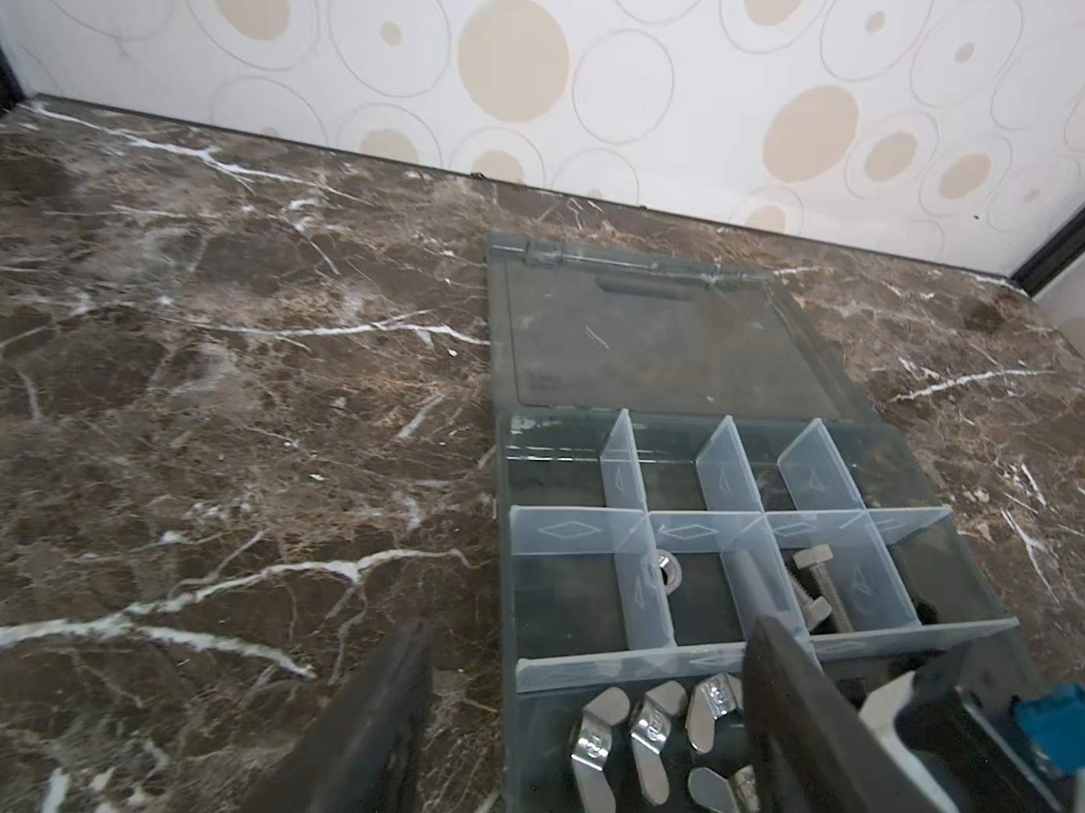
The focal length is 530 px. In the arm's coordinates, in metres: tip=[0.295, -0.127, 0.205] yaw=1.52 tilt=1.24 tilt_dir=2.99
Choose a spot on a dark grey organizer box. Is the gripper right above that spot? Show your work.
Dark grey organizer box: pixel (737, 482)
Going straight down, the gripper lands at: (457, 798)
Offset right in the image ≈ 0.145 m
Offset up in the image ≈ 0.142 m
Image right, in the arm's axes = (cos(yaw), sin(yaw)) = (cos(1.52), sin(1.52)) = (0.051, 0.999)
Image up, in the arm's axes = (-sin(yaw), cos(yaw)) = (-0.999, 0.051)
Move = offset right * image right + offset up * image up = 0.145 * (0.051, 0.999) + 0.142 * (-0.999, 0.051) = (-0.134, 0.152) m
Goal = tip + move = (0.295, -0.127) + (-0.134, 0.152) = (0.161, 0.025) m
Length of the move = sqrt((-0.134)^2 + 0.152^2) = 0.203 m
Lined up (within 0.02 m)? 0.203 >= 0.02, so no
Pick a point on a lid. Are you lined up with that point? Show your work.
Lid: pixel (654, 334)
Going straight down, the gripper lands at: (457, 798)
Offset right in the image ≈ 0.123 m
Offset up in the image ≈ 0.299 m
Image right, in the arm's axes = (cos(yaw), sin(yaw)) = (cos(1.52), sin(1.52)) = (0.051, 0.999)
Image up, in the arm's axes = (-sin(yaw), cos(yaw)) = (-0.999, 0.051)
Move = offset right * image right + offset up * image up = 0.123 * (0.051, 0.999) + 0.299 * (-0.999, 0.051) = (-0.292, 0.138) m
Goal = tip + move = (0.295, -0.127) + (-0.292, 0.138) = (0.003, 0.011) m
Length of the move = sqrt((-0.292)^2 + 0.138^2) = 0.323 m
Lined up (within 0.02 m)? 0.323 >= 0.02, so no
